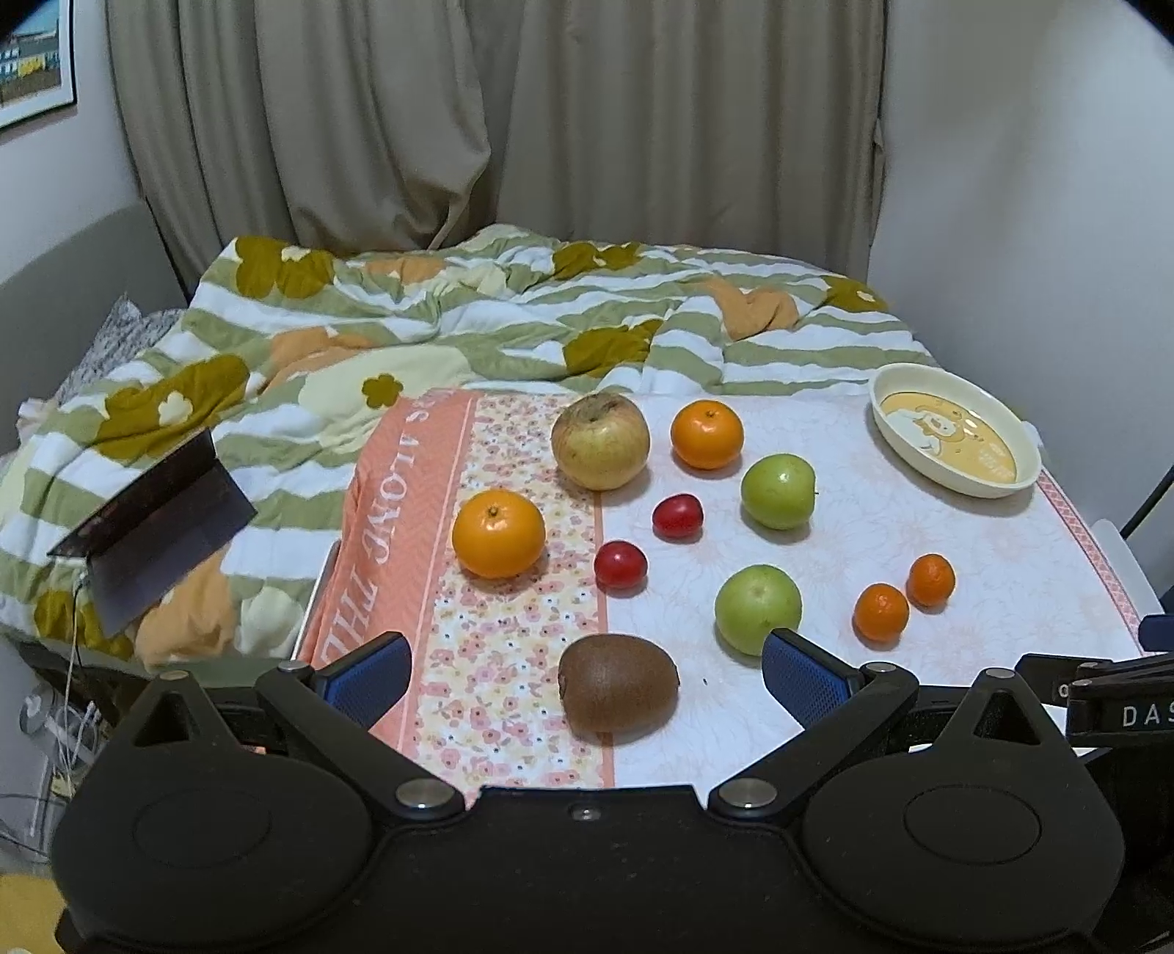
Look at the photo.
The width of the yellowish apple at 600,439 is 6.9 centimetres.
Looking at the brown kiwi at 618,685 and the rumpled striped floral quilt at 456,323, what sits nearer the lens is the brown kiwi.
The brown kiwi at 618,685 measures 6.2 centimetres across.
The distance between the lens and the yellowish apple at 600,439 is 36.9 centimetres.
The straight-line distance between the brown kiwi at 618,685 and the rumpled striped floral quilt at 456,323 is 89.7 centimetres.
